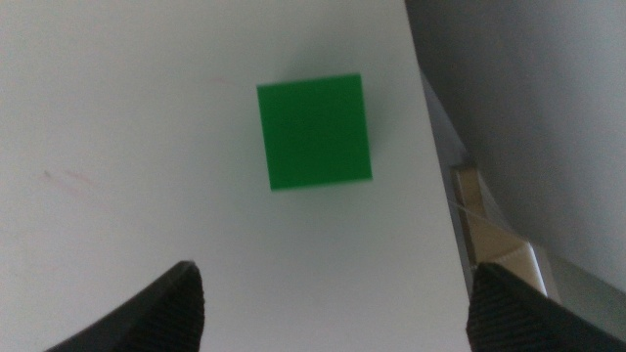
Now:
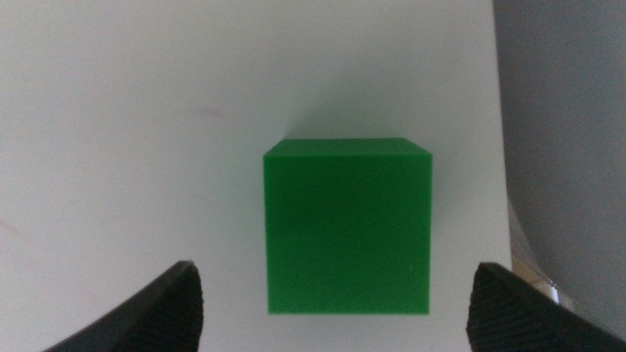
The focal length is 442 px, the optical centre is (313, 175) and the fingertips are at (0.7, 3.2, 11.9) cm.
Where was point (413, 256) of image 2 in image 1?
[358, 142]
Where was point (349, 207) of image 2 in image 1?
[315, 117]
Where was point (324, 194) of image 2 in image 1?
[299, 110]
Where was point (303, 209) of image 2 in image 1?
[287, 121]
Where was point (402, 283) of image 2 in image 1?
[353, 160]
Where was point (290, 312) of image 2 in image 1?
[285, 187]
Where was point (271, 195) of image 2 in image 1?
[267, 115]
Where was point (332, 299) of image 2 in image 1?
[311, 176]
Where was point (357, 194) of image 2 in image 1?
[319, 108]
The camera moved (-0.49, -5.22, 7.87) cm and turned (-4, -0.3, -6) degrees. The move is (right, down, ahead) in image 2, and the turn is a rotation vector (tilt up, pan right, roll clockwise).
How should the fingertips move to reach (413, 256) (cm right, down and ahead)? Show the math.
In image 1: (358, 142)
Lens distortion: small
Without the rotation = (358, 142) rotated by (4, 0.3, 6) degrees = (366, 116)
Disparity in y = 116 − 256 = -140 px
Pixels from centre = 116 − 175 = -59 px
Depth = (focal length × move down − pixels from centre × move ahead) ÷ disparity = (442 × (-5.22) − (-59) × 7.87) ÷ (-140) = (-2307.24 − (-464.33)) ÷ (-140) = -1842.91 ÷ (-140) = 13.2 cm
Right of the camera = (x − centre x) × depth ÷ focal length = (413 − 313) × 13.2 ÷ 442 = 3.0 cm
Down from the camera = (y − centre y) × depth ÷ focal length = (256 − 175) × 13.2 ÷ 442 = 2.4 cm
Offset = (right, down, depth) − fingertips = (3.0, 2.4, 13.2) − (0.7, 3.2, 11.9) = (2.3, -0.8, 1.3) cm
Between the fingers? no
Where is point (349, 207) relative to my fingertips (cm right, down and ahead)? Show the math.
In image 1: (315, 117)
Lens distortion: small
Without the rotation = (315, 117) rotated by (4, 0.3, 6) degrees = (325, 86)
Disparity in y = 86 − 207 = -121 px
Pixels from centre = 86 − 175 = -89 px
Depth = (focal length × move down − pixels from centre × move ahead) ÷ disparity = (442 × (-5.22) − (-89) × 7.87) ÷ (-121) = (-2307.24 − (-700.43)) ÷ (-121) = -1606.81 ÷ (-121) = 13.3 cm
Right of the camera = (x − centre x) × depth ÷ focal length = (349 − 313) × 13.3 ÷ 442 = 1.1 cm
Down from the camera = (y − centre y) × depth ÷ focal length = (207 − 175) × 13.3 ÷ 442 = 1.0 cm
Offset = (right, down, depth) − fingertips = (1.1, 1.0, 13.3) − (0.7, 3.2, 11.9) = (0.4, -2.2, 1.4) cm
Between the fingers? no
